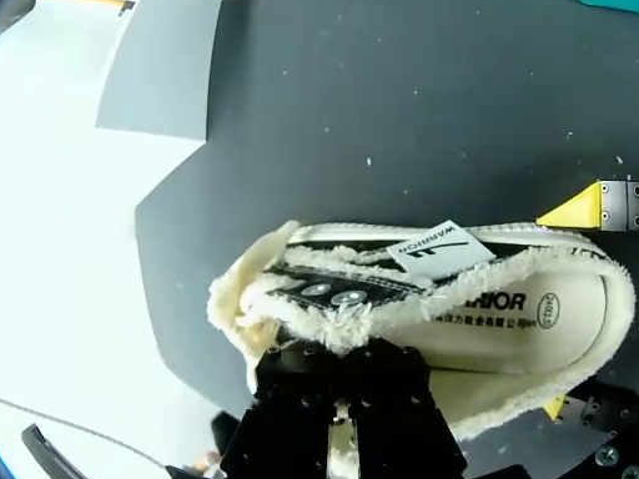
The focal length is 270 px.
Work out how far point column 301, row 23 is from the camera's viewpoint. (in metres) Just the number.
0.189

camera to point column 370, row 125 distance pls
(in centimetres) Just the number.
16.2

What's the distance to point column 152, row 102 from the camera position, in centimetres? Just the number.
21.8

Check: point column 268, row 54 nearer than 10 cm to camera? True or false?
False

